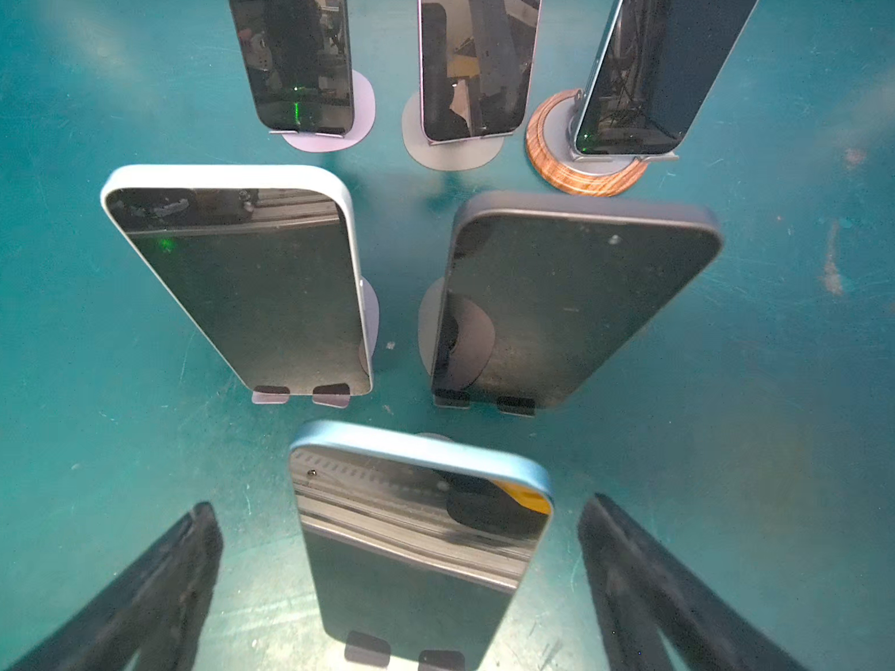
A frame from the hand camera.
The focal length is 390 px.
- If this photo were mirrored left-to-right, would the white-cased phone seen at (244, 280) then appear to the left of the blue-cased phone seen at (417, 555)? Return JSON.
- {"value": "no"}
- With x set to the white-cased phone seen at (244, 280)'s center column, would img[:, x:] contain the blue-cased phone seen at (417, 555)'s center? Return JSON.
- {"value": "yes"}
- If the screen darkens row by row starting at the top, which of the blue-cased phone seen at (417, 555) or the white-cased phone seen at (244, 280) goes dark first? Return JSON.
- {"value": "the white-cased phone"}
